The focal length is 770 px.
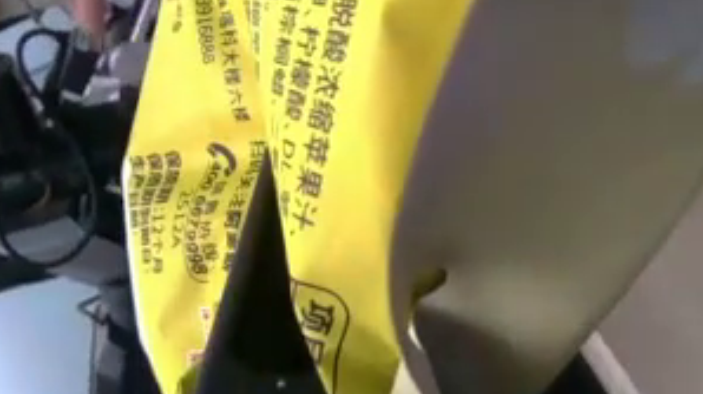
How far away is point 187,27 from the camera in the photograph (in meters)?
0.111

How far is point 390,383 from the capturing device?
0.071m

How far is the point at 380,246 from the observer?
68 mm

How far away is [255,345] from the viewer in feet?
0.261

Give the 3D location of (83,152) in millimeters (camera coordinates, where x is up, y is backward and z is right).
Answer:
(34, -576, -206)

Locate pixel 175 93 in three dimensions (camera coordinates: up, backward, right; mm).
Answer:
(16, -113, -26)

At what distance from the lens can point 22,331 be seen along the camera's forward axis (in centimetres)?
202.0

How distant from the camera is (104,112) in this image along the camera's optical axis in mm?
576

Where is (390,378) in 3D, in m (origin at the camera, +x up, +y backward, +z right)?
(-0.017, -0.071, 0.003)

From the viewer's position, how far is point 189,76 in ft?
0.365

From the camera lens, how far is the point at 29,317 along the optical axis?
2.051 m

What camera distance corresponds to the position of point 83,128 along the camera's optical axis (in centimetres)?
57.4
